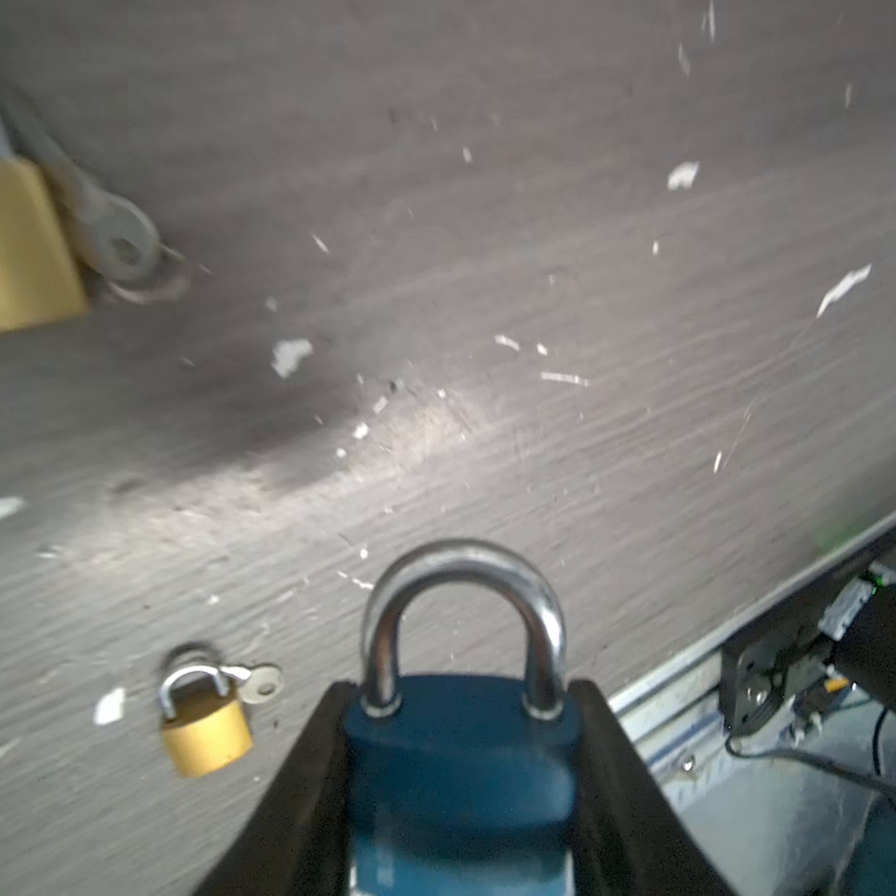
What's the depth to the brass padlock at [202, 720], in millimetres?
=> 143 mm
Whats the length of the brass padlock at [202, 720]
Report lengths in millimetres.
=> 32 mm
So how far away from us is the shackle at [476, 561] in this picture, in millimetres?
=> 73 mm
